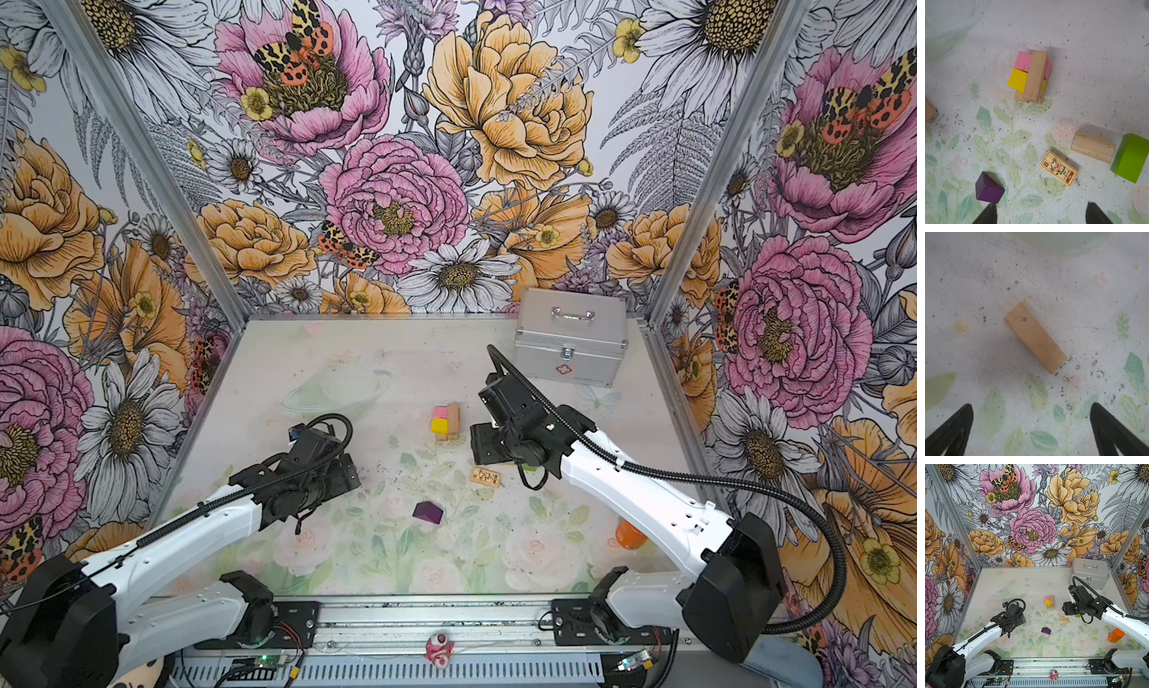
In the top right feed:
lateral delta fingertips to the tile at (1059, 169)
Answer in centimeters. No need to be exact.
right: 3
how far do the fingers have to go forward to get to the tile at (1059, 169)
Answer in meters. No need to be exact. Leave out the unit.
0.12
